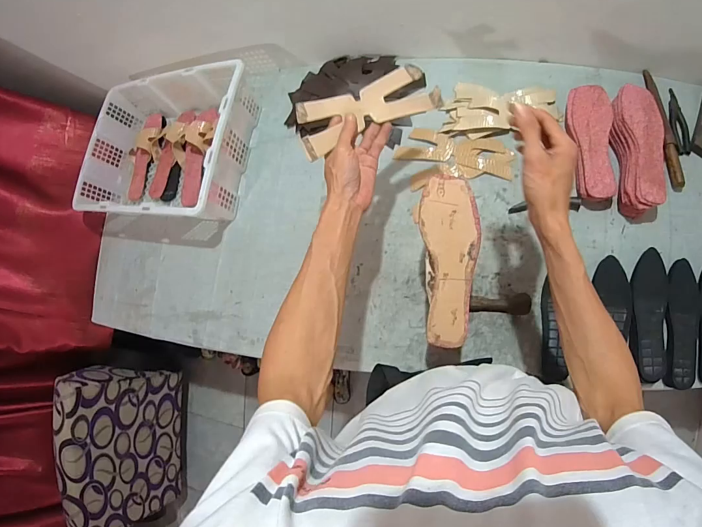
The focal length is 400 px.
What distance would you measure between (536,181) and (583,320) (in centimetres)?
15.5

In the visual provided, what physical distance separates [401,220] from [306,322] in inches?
15.49

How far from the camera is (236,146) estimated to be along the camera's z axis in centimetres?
82.2

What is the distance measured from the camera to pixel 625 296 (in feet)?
1.92

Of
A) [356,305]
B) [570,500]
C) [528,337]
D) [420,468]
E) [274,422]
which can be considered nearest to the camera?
[570,500]

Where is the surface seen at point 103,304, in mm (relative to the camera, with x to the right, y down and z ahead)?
(-681, 109, 944)

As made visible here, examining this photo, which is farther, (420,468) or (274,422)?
(274,422)

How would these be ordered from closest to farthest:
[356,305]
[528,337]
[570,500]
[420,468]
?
[570,500] → [420,468] → [528,337] → [356,305]

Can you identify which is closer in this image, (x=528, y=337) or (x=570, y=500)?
(x=570, y=500)

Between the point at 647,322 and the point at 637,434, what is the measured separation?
0.40 meters

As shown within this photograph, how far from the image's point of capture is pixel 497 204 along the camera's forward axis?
713 mm

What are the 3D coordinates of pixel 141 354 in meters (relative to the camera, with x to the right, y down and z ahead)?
(-1.047, 0.444, 1.761)

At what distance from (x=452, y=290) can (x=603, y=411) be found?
263mm

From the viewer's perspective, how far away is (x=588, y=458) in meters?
0.21

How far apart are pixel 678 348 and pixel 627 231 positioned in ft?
0.80

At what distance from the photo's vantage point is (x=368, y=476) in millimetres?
234

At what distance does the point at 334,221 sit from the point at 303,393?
0.694ft

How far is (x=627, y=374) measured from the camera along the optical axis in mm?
336

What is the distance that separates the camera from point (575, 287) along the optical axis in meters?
0.37

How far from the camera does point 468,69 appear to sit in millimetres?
777

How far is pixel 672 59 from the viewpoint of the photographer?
0.57m

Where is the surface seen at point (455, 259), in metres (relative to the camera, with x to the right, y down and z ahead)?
(0.143, -0.005, 0.536)
